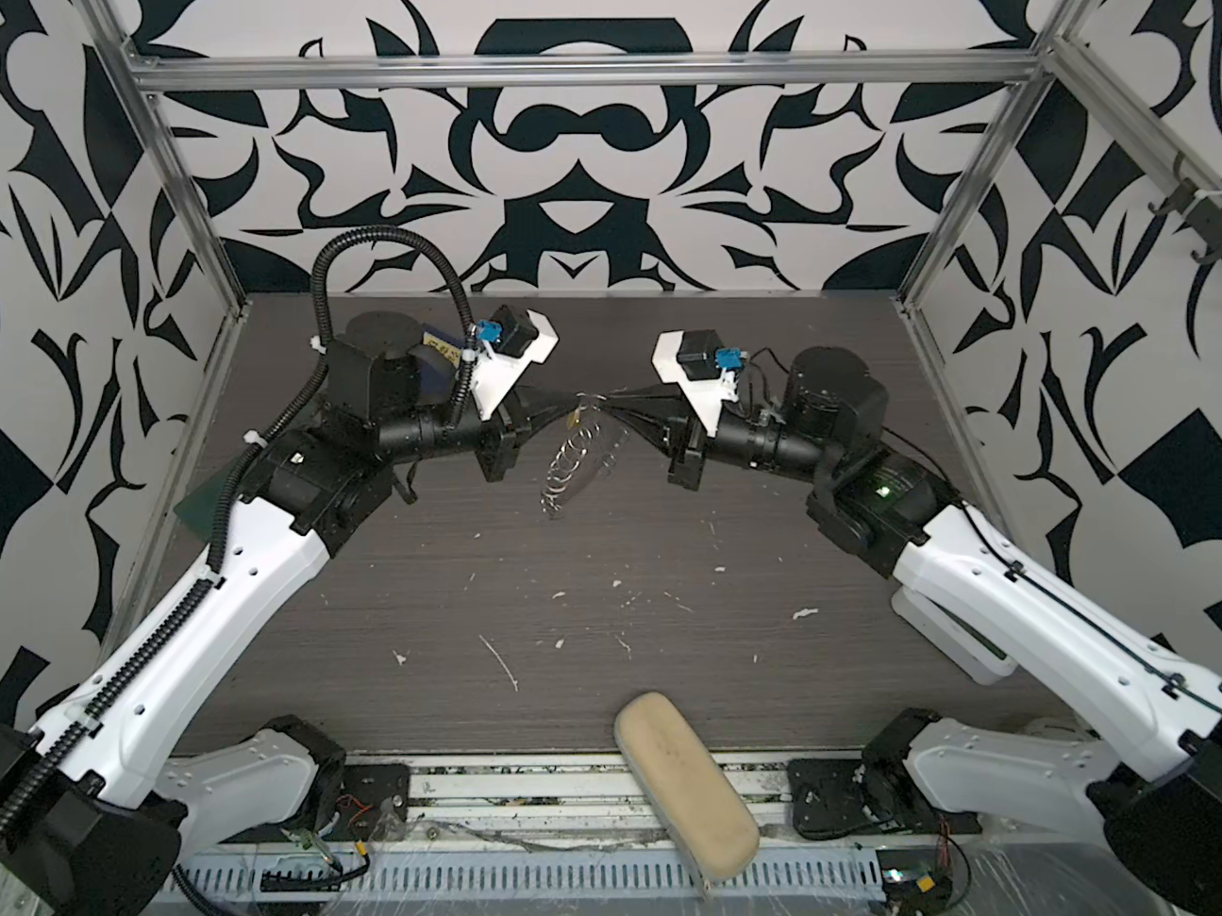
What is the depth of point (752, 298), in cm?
122.4
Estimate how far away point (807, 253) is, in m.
1.214
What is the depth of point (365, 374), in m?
0.494
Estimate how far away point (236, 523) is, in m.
0.476
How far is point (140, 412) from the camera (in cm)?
100.1
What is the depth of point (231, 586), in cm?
44.9
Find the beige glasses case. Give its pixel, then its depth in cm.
(717, 832), 70.2 cm
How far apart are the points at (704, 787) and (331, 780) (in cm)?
37.3
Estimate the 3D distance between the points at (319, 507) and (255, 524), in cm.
4.3
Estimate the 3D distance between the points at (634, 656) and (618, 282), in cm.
64.0
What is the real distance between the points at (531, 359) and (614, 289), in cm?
73.1
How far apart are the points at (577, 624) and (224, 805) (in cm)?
44.3
